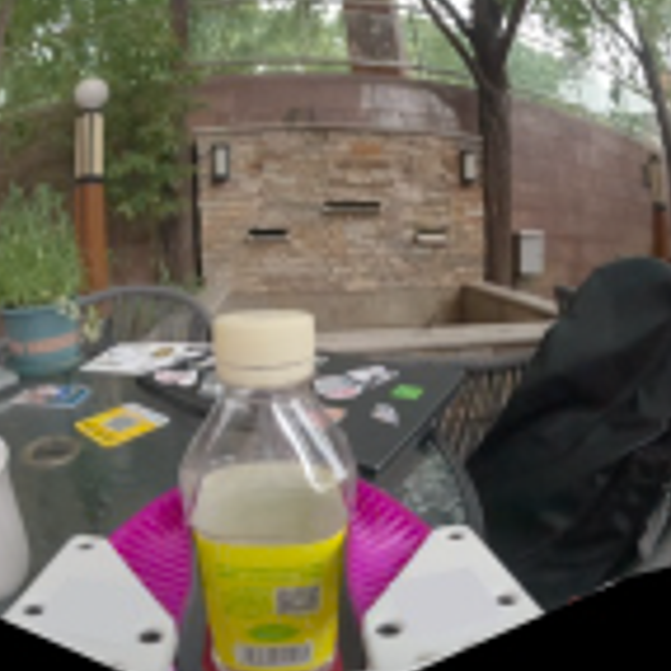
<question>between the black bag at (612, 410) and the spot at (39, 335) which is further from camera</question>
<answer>The spot at (39, 335)</answer>
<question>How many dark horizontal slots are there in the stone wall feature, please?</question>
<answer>Three</answer>
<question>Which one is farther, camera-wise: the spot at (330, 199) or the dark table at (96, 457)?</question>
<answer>The spot at (330, 199)</answer>
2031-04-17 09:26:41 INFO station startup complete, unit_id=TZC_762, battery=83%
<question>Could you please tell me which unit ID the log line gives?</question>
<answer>TZC_762</answer>
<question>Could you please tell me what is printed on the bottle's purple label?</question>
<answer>The label is yellow, not purple, and its print is too blurry to read.</answer>
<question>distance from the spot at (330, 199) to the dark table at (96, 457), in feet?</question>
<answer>10.6 feet</answer>
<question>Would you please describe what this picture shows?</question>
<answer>A bottle with a cream cap stands in front of a bright pink gripper at a dark outdoor table with a laptop covered in stickers, with a black bag on the right and a stone wall feature and trees behind.</answer>
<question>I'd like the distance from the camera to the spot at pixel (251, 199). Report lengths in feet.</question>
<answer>10.5 feet</answer>
